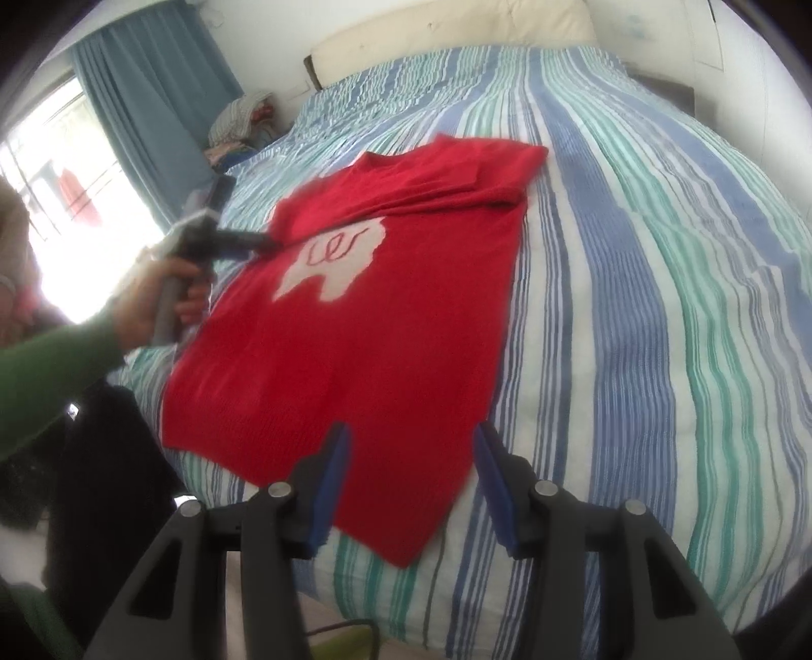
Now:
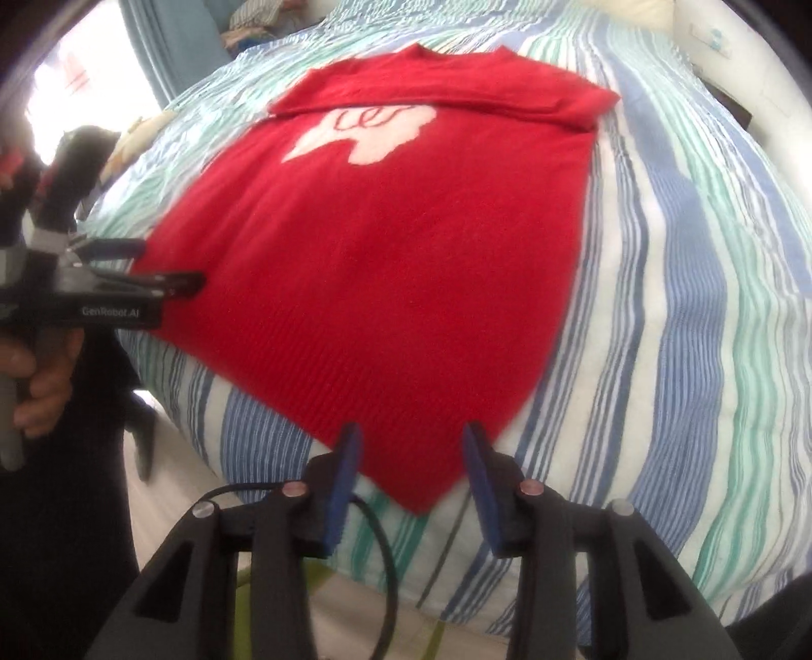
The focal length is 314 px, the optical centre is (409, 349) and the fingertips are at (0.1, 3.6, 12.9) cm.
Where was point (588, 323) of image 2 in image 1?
[518, 395]
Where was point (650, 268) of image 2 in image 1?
[576, 326]
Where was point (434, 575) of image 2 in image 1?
[426, 618]
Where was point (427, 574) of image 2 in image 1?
[422, 617]
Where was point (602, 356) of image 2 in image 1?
[533, 421]
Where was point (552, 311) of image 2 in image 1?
[484, 394]
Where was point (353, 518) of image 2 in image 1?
[358, 578]
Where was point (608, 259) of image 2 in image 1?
[533, 332]
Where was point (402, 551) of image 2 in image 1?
[401, 600]
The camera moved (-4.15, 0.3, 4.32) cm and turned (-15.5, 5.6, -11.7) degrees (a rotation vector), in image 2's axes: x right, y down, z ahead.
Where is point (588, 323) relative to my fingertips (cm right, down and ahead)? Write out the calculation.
Same point in image 1: (518, 395)
Lens distortion: too large to triangulate
Depth by eye ≈ 13.0 cm
Right of the camera ≈ 8.5 cm
Down from the camera ≈ -1.2 cm
From the fingertips = (right, down, depth) - fingertips = (8.5, -1.2, 13.0) - (0.1, 3.6, 12.9) = (8.4, -4.8, 0.1) cm
Between the fingers? no
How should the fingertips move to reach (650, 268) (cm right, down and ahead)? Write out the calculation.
Same point in image 1: (576, 326)
Lens distortion: too large to triangulate
Depth by eye ≈ 13.4 cm
Right of the camera ≈ 13.6 cm
Down from the camera ≈ -4.6 cm
From the fingertips = (right, down, depth) - fingertips = (13.6, -4.6, 13.4) - (0.1, 3.6, 12.9) = (13.5, -8.2, 0.5) cm
Between the fingers? no
